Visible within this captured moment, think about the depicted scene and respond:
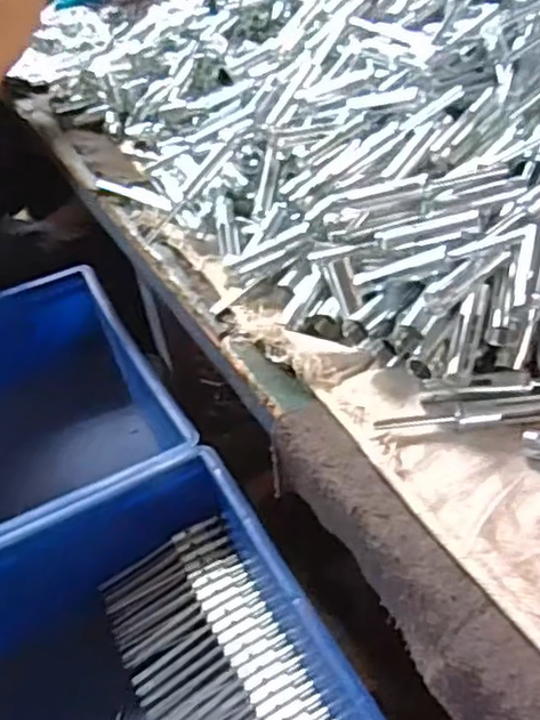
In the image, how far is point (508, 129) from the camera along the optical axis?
57.2 centimetres

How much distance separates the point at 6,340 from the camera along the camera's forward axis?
995 millimetres

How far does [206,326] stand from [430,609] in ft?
1.002

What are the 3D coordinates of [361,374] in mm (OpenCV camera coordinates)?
(68, 11, 548)

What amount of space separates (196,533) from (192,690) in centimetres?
15.2

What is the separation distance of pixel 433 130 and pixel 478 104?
0.045m

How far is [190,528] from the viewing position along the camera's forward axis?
2.509 feet

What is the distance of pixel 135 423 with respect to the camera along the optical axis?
966 millimetres

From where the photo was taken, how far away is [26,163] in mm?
1424

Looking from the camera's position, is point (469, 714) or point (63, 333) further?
point (63, 333)

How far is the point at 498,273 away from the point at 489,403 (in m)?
0.095

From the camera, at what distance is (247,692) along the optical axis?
635mm

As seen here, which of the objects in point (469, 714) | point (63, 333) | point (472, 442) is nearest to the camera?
point (469, 714)

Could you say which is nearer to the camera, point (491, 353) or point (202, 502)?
point (491, 353)

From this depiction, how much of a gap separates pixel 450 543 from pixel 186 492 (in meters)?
0.373

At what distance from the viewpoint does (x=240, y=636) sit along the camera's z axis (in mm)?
673

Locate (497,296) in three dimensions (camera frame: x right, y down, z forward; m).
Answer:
(0.162, -0.045, 0.522)

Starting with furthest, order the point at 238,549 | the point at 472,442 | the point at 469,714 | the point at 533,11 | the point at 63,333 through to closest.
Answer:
the point at 63,333, the point at 238,549, the point at 533,11, the point at 472,442, the point at 469,714

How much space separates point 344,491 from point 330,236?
0.708 ft

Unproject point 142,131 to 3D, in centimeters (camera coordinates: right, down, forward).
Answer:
(-14.9, -27.0, 89.5)

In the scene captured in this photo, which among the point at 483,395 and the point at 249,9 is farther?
the point at 249,9

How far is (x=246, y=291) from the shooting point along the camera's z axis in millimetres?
637

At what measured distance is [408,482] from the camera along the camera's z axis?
18.34 inches
